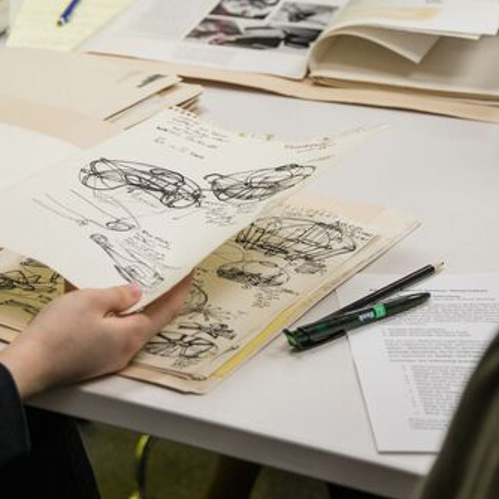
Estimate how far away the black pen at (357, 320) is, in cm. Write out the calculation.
Edge pixels: (288, 343), (431, 295)
True span across the line of sight ≈ 10.5 cm
Span in the image = √((431 - 288)² + (343 - 295)²) = 151 px
Focal length ≈ 1280 px
Depth = focal length · true span / span in the image = 1280 · 10.5 / 151 = 89.0 cm
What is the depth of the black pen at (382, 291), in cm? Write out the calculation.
Edge pixels: (320, 320), (441, 263)
True span across the line of sight ≈ 9.8 cm
Span in the image = √((441 - 320)² + (320 - 263)²) = 134 px
Depth = focal length · true span / span in the image = 1280 · 9.8 / 134 = 93.6 cm
